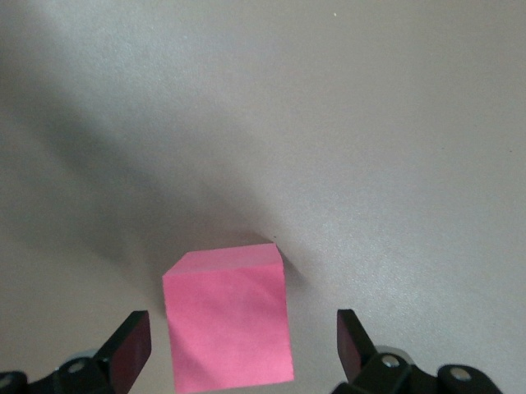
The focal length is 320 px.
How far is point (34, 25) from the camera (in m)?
0.207
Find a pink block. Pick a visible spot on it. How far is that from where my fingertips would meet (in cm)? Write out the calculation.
Where the fingertips would meet: at (244, 313), depth ~ 16.4 cm
Pink block: at (225, 300), depth ~ 14.9 cm
Ahead = object depth - fingertip depth = 14.9 - 16.4 = -1.5 cm
Right of the fingertips ~ -0.8 cm
Down from the fingertips ~ -1.2 cm
Distance = sqrt(ahead**2 + right**2 + down**2) = sqrt((-1.5)**2 + (-0.8)**2 + (-1.2)**2) = 2.1 cm
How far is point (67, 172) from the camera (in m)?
0.209
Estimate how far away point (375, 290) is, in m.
0.214
